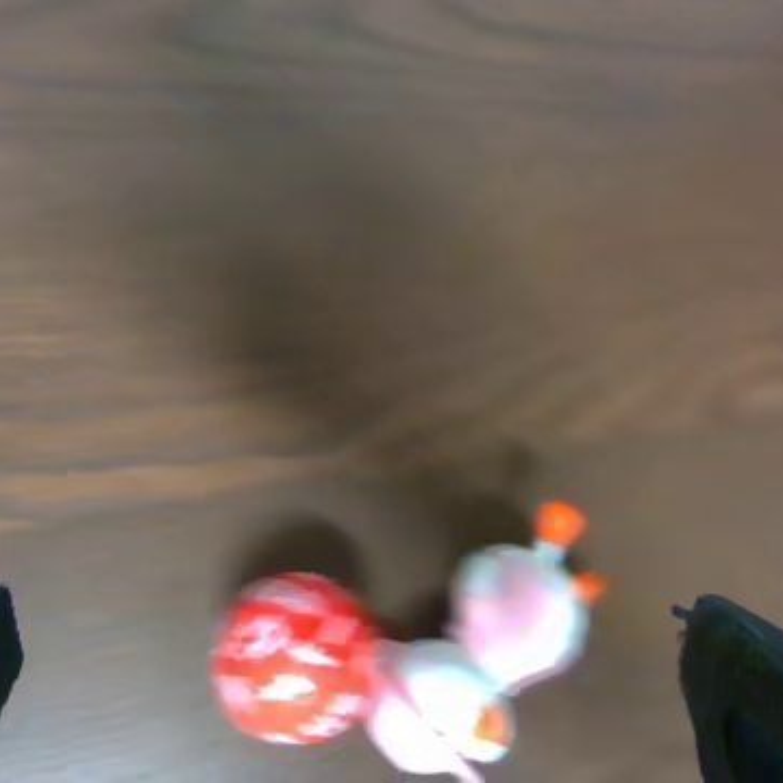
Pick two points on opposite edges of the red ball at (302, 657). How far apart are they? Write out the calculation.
Actual size ≈ 6.4 cm
Edge pixels: (209, 657), (375, 657)
Size in the image = 375 - 209 = 166 px
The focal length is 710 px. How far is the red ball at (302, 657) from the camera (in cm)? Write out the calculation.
Distance = focal length × actual size / size in the image = 710 × 6.4 / 166 = 27.4 cm
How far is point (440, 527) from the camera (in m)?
0.34
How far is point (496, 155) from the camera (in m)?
0.41
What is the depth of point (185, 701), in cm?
30.2
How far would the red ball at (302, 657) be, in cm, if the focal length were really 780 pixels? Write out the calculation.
Distance = focal length × actual size / size in the image = 780 × 6.4 / 166 = 30.1 cm
